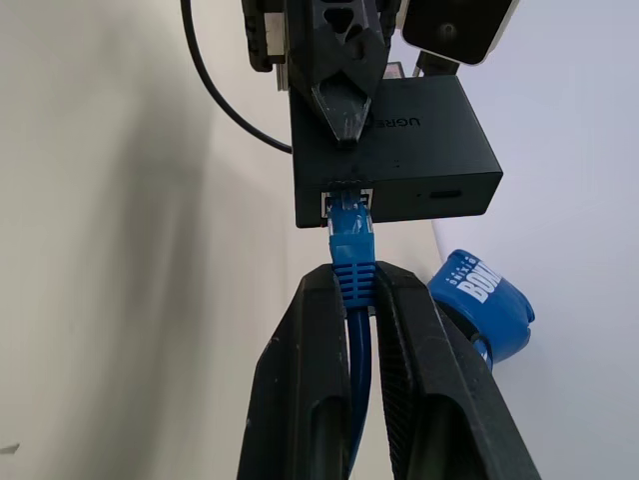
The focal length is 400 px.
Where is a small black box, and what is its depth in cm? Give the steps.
Pixel: (424, 157)
Edge pixels: (294, 158), (489, 143)
Size in pixels = √((489 - 294)² + (158 - 143)²) = 196 px
Real size ≈ 5.7 cm
Distance from the camera = focal length · real size / size in pixels = 400 · 5.7 / 196 = 11.6 cm
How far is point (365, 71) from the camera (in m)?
0.118
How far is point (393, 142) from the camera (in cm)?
11.2
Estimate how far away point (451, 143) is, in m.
0.113
